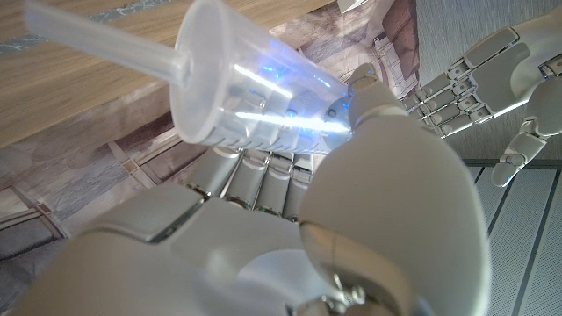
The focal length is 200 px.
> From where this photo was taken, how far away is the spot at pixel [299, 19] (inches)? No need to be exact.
approximately 25 inches
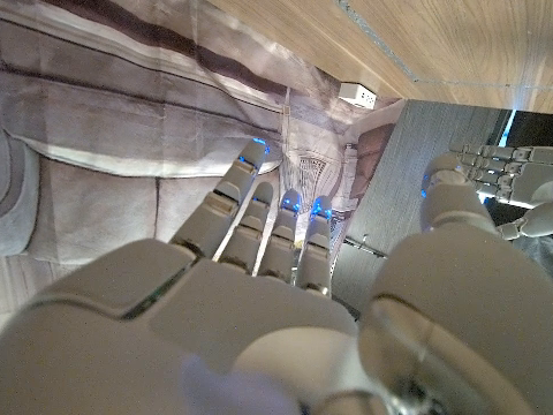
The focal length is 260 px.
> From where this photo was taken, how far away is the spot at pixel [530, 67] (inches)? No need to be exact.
approximately 16 inches
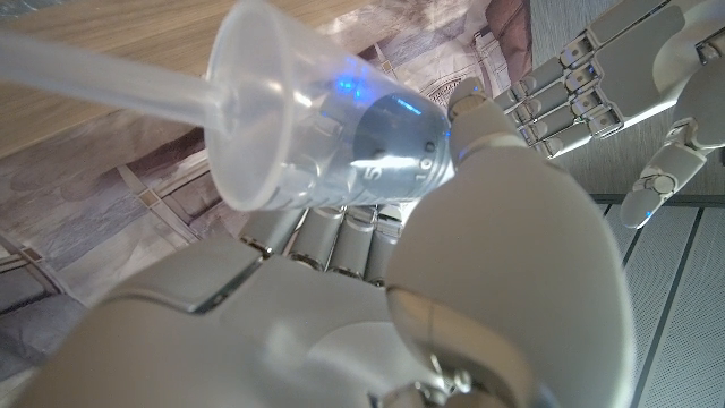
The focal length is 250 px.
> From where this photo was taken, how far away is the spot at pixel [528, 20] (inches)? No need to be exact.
approximately 32 inches
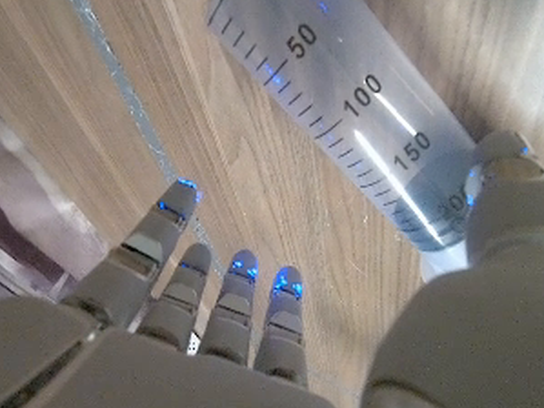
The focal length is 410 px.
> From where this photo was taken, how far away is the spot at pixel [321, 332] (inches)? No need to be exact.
approximately 19 inches
